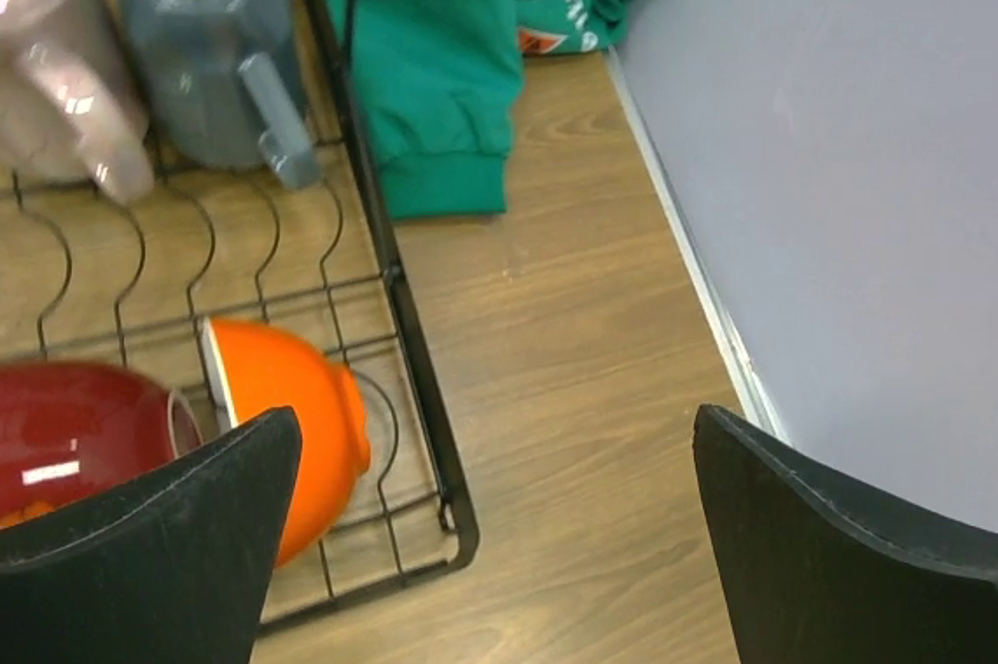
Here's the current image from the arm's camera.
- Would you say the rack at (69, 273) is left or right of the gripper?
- left
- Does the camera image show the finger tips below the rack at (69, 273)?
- yes
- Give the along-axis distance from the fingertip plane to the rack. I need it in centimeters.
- 17.6 centimeters
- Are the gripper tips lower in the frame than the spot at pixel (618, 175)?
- yes
